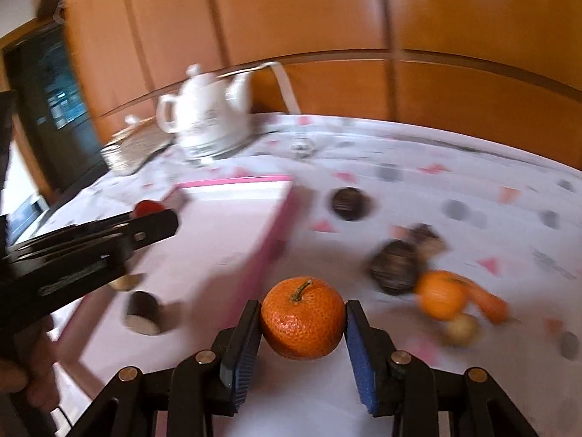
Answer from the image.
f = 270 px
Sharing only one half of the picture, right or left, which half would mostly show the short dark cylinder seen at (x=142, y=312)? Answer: Left
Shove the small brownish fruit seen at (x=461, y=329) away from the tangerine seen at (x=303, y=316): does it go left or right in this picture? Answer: Right
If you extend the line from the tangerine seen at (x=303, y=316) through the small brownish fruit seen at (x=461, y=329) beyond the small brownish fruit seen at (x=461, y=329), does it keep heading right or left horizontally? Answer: Right
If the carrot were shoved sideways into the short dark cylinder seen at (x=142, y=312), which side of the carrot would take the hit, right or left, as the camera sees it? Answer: Left
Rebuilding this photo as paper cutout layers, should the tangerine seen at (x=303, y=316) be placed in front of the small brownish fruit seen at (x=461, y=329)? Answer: Yes
